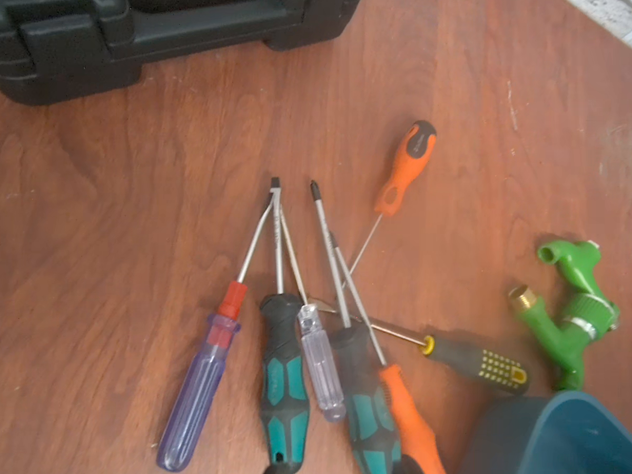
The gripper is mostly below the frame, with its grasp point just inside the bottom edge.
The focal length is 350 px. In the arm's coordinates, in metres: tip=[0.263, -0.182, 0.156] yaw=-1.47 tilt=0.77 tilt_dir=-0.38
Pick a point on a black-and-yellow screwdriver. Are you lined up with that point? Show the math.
Black-and-yellow screwdriver: pixel (473, 361)
Where the gripper would land, going straight down: (250, 398)
Offset right in the image ≈ 0.167 m
Offset up in the image ≈ 0.019 m
Image right, in the arm's axes = (cos(yaw), sin(yaw)) = (cos(-1.47), sin(-1.47)) = (0.101, -0.995)
Image up, in the arm's axes = (-sin(yaw), cos(yaw)) = (0.995, 0.101)
Move = offset right × image right + offset up × image up = 0.167 × (0.101, -0.995) + 0.019 × (0.995, 0.101) = (0.036, -0.164) m
Goal = tip + move = (0.263, -0.182) + (0.036, -0.164) = (0.299, -0.346) m
Length of the move = √(0.036² + (-0.164)²) = 0.168 m
Lined up (within 0.02 m)? 0.168 ≥ 0.02, so no
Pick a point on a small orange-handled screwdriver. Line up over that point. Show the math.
Small orange-handled screwdriver: pixel (416, 146)
Where the gripper would land, going straight down: (250, 398)
Offset right in the image ≈ 0.117 m
Offset up in the image ≈ 0.177 m
Image right, in the arm's axes = (cos(yaw), sin(yaw)) = (cos(-1.47), sin(-1.47)) = (0.101, -0.995)
Image up, in the arm's axes = (-sin(yaw), cos(yaw)) = (0.995, 0.101)
Move = offset right × image right + offset up × image up = 0.117 × (0.101, -0.995) + 0.177 × (0.995, 0.101) = (0.188, -0.099) m
Goal = tip + move = (0.263, -0.182) + (0.188, -0.099) = (0.451, -0.281) m
Length of the move = √(0.188² + (-0.099)²) = 0.212 m
Lined up before moving (within 0.02 m)? 0.212 ≥ 0.02, so no
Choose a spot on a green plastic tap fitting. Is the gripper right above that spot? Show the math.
Green plastic tap fitting: pixel (589, 319)
Where the gripper would land, going straight down: (250, 398)
Offset right in the image ≈ 0.302 m
Offset up in the image ≈ 0.052 m
Image right, in the arm's axes = (cos(yaw), sin(yaw)) = (cos(-1.47), sin(-1.47)) = (0.101, -0.995)
Image up, in the arm's axes = (-sin(yaw), cos(yaw)) = (0.995, 0.101)
Move = offset right × image right + offset up × image up = 0.302 × (0.101, -0.995) + 0.052 × (0.995, 0.101) = (0.082, -0.295) m
Goal = tip + move = (0.263, -0.182) + (0.082, -0.295) = (0.345, -0.477) m
Length of the move = √(0.082² + (-0.295)²) = 0.306 m
Lined up (within 0.02 m)? 0.306 ≥ 0.02, so no
